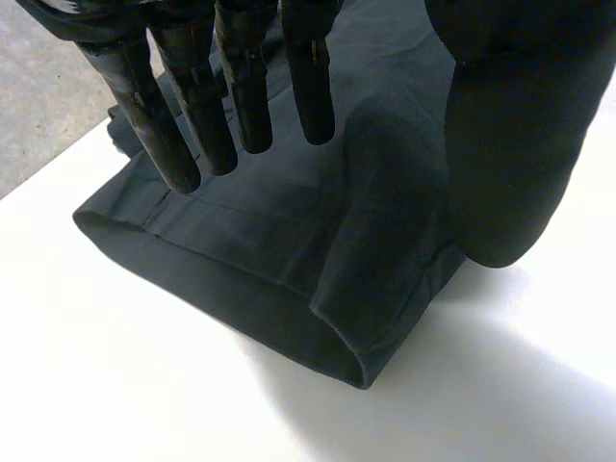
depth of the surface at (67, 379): 369mm.
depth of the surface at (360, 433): 272mm.
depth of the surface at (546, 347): 270mm.
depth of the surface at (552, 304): 285mm.
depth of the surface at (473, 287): 309mm.
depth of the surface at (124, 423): 328mm.
